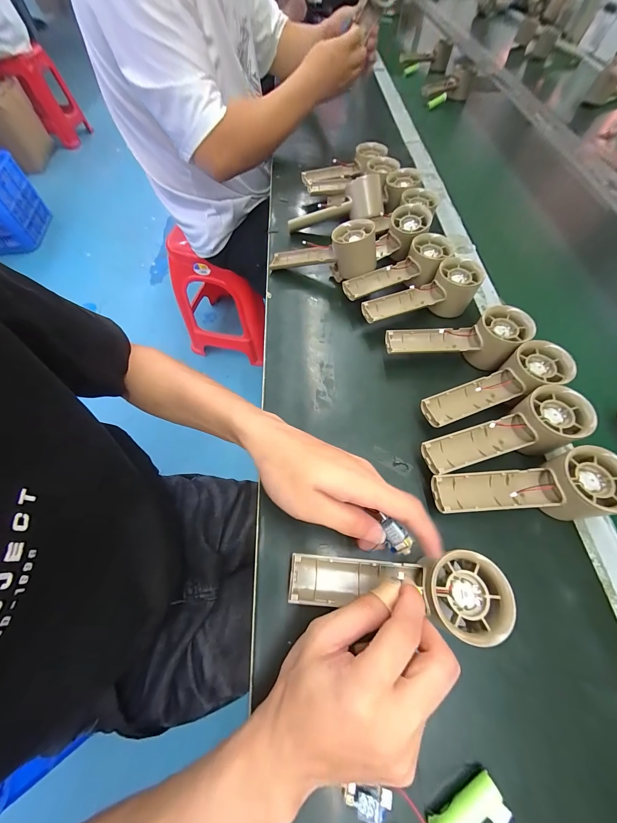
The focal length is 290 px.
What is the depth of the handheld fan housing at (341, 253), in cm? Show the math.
Edges: (270, 270), (376, 232)
Actual span ≈ 16.5 cm
Apparent span = √((376 - 270)² + (270 - 232)²) = 113 px
Distance from the camera = focal length × actual span / apparent span = 290 × 16.5 / 113 = 42.3 cm
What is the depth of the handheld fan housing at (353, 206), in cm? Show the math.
Edges: (288, 221), (383, 204)
Actual span ≈ 15.5 cm
Apparent span = √((383 - 288)² + (221 - 204)²) = 97 px
Distance from the camera = focal length × actual span / apparent span = 290 × 15.5 / 97 = 46.3 cm
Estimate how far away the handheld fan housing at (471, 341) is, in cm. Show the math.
Edges: (389, 354), (533, 320)
Actual span ≈ 18.1 cm
Apparent span = √((533 - 389)² + (354 - 320)²) = 148 px
Distance from the camera = focal length × actual span / apparent span = 290 × 18.1 / 148 = 35.5 cm
